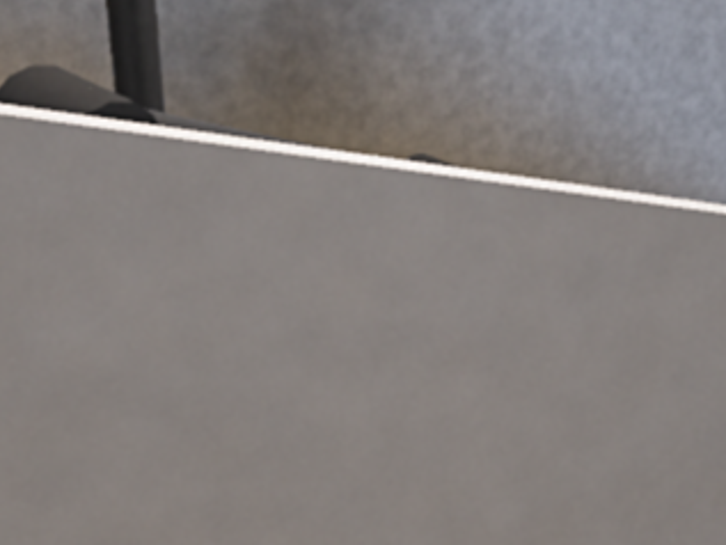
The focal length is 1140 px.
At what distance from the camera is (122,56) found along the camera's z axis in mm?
1032

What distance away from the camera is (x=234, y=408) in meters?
0.747

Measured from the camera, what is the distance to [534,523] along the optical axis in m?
0.878

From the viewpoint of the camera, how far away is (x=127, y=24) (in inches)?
40.09

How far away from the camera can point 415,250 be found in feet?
2.464

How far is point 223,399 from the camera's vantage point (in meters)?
0.742

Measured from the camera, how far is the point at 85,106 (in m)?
0.712
